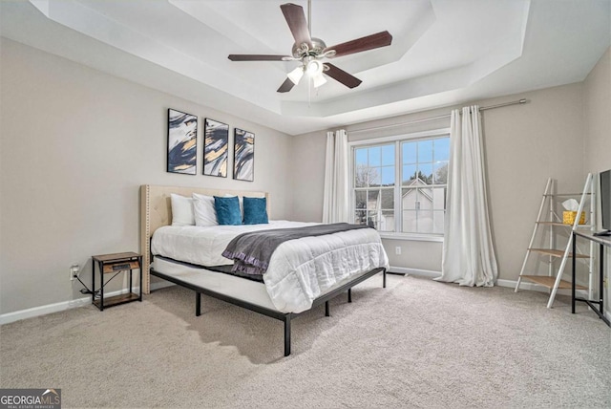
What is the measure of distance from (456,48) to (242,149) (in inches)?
128

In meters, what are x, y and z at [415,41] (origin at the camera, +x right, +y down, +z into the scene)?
(1.18, -1.74, 2.95)

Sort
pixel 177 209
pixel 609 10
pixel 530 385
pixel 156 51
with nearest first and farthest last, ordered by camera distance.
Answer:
pixel 530 385
pixel 609 10
pixel 156 51
pixel 177 209

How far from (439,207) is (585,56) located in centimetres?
225

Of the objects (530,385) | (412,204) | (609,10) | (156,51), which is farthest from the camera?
(412,204)

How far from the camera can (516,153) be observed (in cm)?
362

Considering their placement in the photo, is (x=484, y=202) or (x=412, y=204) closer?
(x=484, y=202)

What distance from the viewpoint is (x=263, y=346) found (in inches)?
81.0

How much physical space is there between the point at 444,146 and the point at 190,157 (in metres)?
3.77

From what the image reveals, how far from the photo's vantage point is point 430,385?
1.62m

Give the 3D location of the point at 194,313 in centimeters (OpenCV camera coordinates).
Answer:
(-108, 106, 268)

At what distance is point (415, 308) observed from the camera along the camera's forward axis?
9.46ft

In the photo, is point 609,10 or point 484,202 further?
point 484,202

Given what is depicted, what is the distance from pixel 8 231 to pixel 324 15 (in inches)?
138

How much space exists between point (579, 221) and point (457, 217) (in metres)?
1.21

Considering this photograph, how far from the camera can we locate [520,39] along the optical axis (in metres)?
2.63

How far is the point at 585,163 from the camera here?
3219 millimetres

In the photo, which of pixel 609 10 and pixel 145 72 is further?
pixel 145 72

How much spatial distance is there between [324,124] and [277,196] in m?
1.61

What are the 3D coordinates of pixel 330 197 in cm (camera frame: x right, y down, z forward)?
(46, -13, 504)

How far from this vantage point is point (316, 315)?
265 centimetres

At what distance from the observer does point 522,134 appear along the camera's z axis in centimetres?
358

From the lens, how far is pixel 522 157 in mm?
3578
